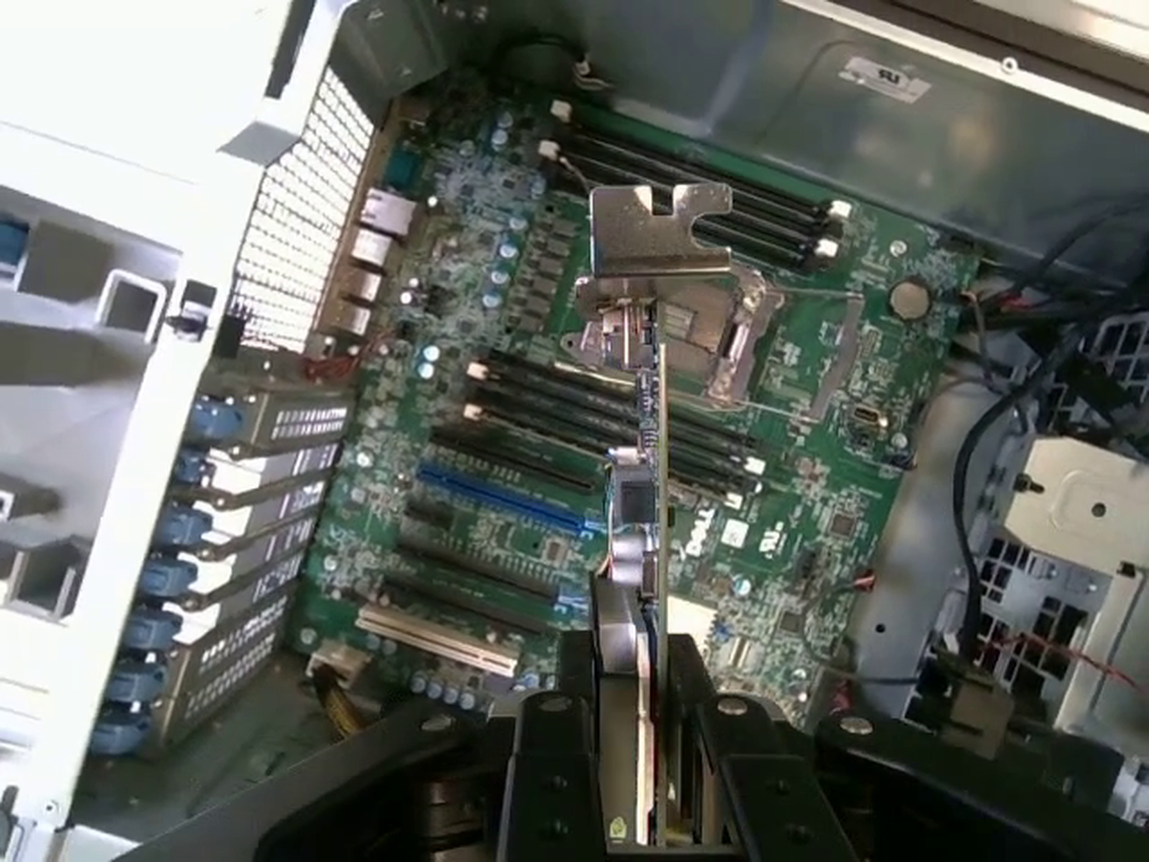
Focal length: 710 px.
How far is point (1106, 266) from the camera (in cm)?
33.9
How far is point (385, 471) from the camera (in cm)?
37.2
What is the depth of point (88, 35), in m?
0.380
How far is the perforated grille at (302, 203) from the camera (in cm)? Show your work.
Physical span ≈ 10.8 cm
Edges: (259, 345), (340, 83)
Span in the image = √((340 - 259)² + (345 - 83)²) = 274 px
Distance from the camera = focal length · physical span / span in the image = 710 · 10.8 / 274 = 28.0 cm
